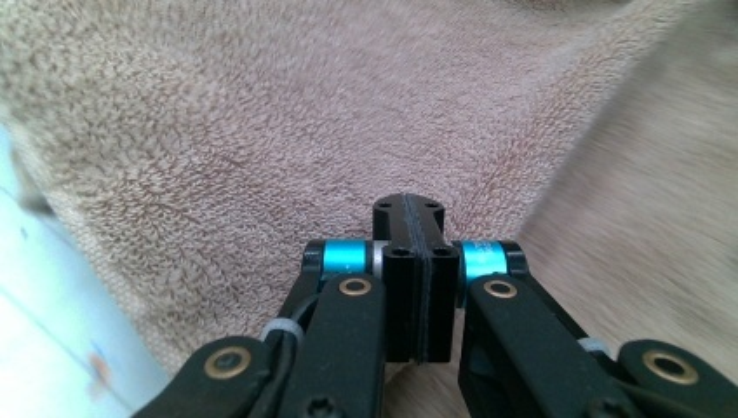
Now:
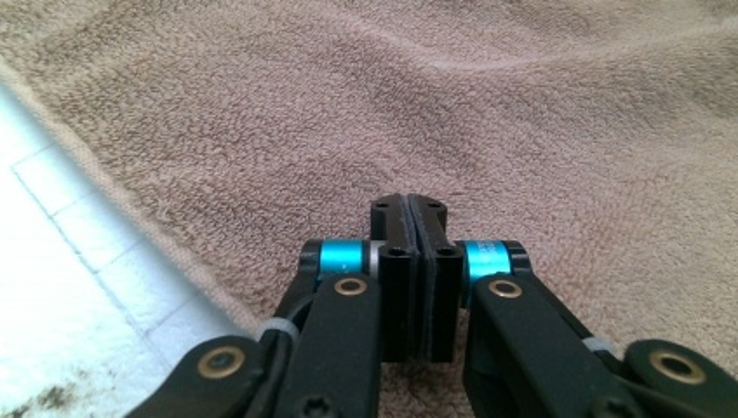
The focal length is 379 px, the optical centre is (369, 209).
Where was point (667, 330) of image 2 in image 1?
hidden
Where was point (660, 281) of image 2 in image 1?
hidden
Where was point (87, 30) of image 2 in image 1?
out of view
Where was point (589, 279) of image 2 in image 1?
hidden
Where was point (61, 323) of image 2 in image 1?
out of view
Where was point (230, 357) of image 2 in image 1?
on the gripper
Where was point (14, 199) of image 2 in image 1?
out of view
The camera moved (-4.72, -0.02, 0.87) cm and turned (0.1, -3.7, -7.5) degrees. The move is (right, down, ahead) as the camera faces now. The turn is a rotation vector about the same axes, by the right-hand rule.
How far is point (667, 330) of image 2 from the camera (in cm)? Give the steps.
In image 1: hidden, so can't triangulate
Depth by eye ≈ 9.5 cm
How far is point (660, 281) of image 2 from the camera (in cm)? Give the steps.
In image 1: hidden, so can't triangulate
Depth by eye ≈ 10.2 cm
